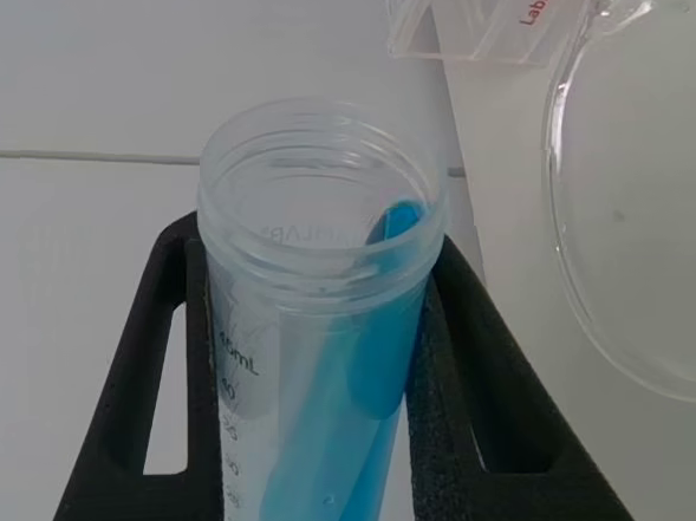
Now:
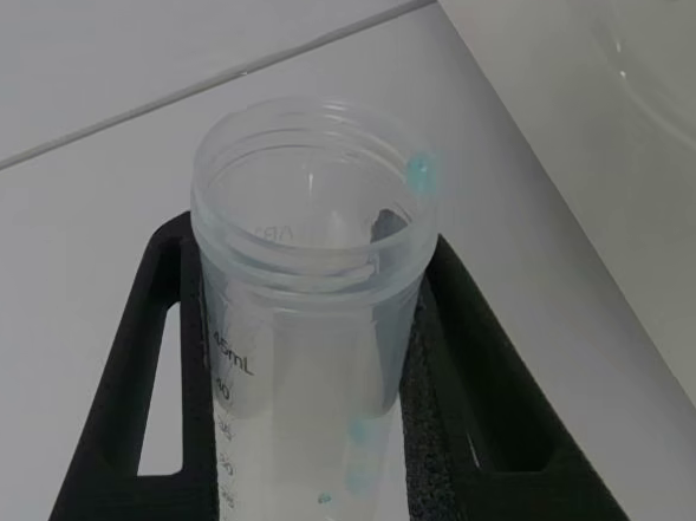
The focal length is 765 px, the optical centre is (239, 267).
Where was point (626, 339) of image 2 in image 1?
out of view
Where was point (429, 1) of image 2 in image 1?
[459, 173]
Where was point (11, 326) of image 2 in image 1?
out of view
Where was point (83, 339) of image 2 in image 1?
[30, 336]
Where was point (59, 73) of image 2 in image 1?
[114, 99]
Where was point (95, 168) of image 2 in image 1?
[108, 191]
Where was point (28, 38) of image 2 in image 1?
[101, 58]
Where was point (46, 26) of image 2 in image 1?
[120, 55]
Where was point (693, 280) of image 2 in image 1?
hidden
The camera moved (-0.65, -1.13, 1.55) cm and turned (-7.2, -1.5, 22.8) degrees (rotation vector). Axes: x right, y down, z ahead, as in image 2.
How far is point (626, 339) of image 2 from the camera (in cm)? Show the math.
Match in image 1: out of view, so can't triangulate
Depth ≈ 35.2 cm
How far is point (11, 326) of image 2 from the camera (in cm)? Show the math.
Match in image 1: out of view, so can't triangulate
Depth ≈ 36.3 cm
